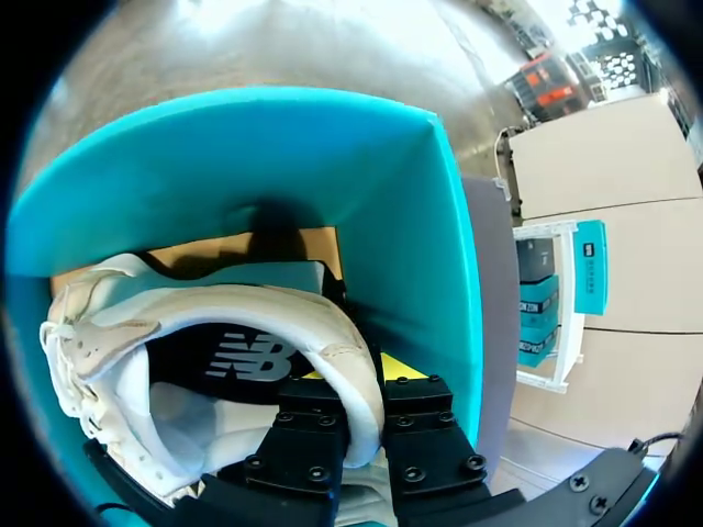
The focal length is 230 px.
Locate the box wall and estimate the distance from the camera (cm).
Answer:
(274, 153), 7.8 cm

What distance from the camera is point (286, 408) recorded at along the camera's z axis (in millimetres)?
70

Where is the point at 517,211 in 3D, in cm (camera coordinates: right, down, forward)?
(132.7, -51.8, 168.1)

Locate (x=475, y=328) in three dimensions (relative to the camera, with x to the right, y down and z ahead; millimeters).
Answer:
(44, 24, 85)

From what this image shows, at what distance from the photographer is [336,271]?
0.657ft

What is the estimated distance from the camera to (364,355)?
0.273 ft

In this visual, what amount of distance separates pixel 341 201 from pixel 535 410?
6.517ft

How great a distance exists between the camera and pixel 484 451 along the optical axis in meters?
0.33

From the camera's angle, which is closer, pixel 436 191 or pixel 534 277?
pixel 436 191

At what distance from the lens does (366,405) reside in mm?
69

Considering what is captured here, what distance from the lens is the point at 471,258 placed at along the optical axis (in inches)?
3.28

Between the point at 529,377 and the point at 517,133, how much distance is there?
254.4 centimetres

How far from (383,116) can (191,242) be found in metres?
0.17

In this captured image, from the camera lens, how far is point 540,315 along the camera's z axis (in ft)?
2.96

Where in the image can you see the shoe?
(220, 320)

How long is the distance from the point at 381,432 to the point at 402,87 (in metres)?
1.82

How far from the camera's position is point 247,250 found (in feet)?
0.55

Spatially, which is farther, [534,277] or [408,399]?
[534,277]

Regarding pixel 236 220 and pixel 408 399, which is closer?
pixel 408 399
